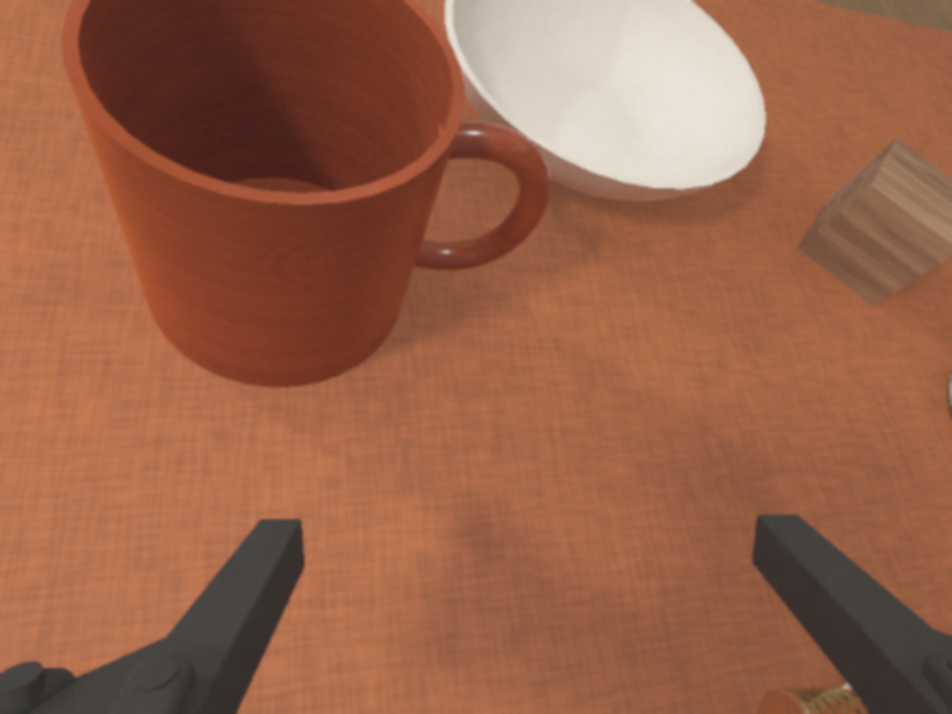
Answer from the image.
Input: Alignment to the mug at pixel column 294, row 132, two components please: lateral and vertical. I need it in mm. Roughly is fine. Use a full sentence.
Output: The alignment correction needed for the mug at pixel column 294, row 132 in the end effector's frame is 72 millimeters to the left and 84 millimeters up.
Input: Can you tell me the distance from the gripper's fingers to the cube at pixel column 884, row 224? I need it in mm. Roughly is fine. Use a full sentence.
Output: Distance from the claw tips to the cube at pixel column 884, row 224 is estimated at 253 millimeters.
Input: what in-plane offset gets the end effector aligned with the bowl at pixel column 612, row 90 in the wrist cam view
I need it in mm. Roughly is fine. Use a full sentence.
Output: In the wrist camera view, aligning the jaws with the bowl at pixel column 612, row 90 takes a move of 62 millimeters to the right and 116 millimeters up.
Input: Is the gripper going to be short of the mug at pixel column 294, row 132 even after moving 50 millimeters in the direction it points? Write 1 for yes and 0 for no.
Output: 1
Input: What forward advance puts the fingertips level with the bowl at pixel column 612, row 90? I need it in mm. Roughly is fine. Use a full sentence.
Output: To be level with the bowl at pixel column 612, row 90, the gripper must still advance 239 millimeters.
Input: How much space is there between your fingertips and the point at column 263, row 80? I need it in mm. Roughly is fine. Use a full sentence.
Output: The straight-line distance between the gripper tips and the point at column 263, row 80 is 167 millimeters.
Input: Robot, how far forward along the tool axis is the point at column 679, row 34 from your fingertips? I need it in mm. Roughly is fine. Use a full sentence.
Output: The remaining forward travel before the fingers are even with the point at column 679, row 34 is 239 millimeters.
Input: Find: distance between gripper tips and the point at column 629, row 415. I need it in mm. Roughly is fine. Use a full sentence.
Output: Right now, the point at column 629, row 415 is 134 millimeters from the gripper tips.
